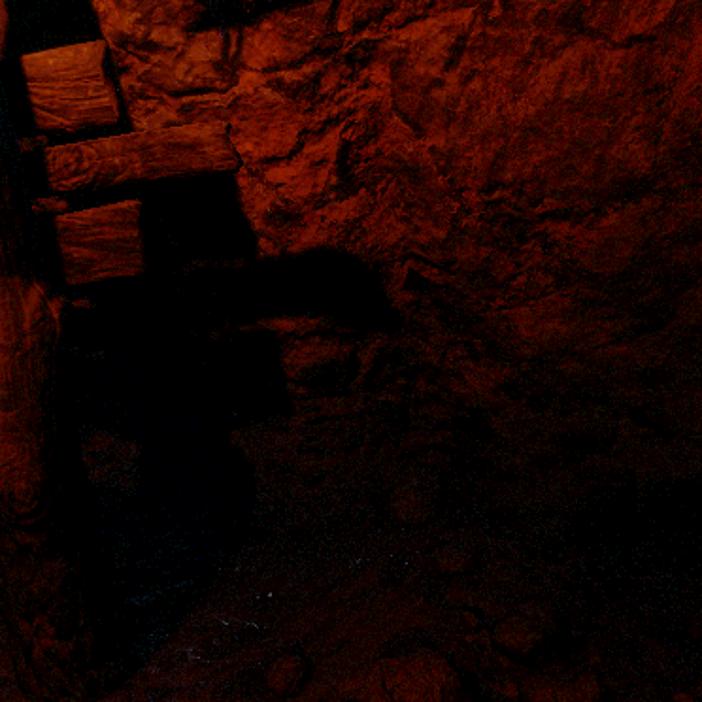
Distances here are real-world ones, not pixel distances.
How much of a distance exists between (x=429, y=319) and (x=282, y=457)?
0.93m

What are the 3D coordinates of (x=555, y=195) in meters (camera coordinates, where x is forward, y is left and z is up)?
(2.11, -0.77, 0.58)

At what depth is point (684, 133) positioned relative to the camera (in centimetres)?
191

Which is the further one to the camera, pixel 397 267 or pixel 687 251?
pixel 397 267

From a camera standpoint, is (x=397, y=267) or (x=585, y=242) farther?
(x=397, y=267)

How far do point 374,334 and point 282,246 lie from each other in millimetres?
553

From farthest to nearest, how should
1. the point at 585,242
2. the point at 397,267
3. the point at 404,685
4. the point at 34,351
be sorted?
the point at 397,267 → the point at 585,242 → the point at 34,351 → the point at 404,685

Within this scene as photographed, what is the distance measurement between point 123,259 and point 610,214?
1.68m

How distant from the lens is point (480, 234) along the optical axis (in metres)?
2.24

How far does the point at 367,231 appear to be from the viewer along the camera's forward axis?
95.8 inches

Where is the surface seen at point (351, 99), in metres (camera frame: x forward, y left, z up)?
(2.15, -0.01, 0.94)

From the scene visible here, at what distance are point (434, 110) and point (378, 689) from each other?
6.00 feet

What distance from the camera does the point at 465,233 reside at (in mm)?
2260

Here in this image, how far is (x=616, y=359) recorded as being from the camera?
232 cm

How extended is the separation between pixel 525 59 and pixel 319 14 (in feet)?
2.41

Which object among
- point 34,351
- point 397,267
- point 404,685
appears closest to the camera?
point 404,685

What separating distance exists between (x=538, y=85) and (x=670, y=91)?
17.9 inches

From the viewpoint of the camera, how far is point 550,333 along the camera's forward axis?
92.5 inches

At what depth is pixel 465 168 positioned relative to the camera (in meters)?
2.12

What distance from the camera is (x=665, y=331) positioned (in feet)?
7.53

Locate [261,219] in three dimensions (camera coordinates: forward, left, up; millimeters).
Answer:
(2483, 351, 548)

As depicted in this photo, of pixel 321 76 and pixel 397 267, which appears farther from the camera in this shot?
pixel 397 267

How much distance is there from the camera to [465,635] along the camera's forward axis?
84.9 inches
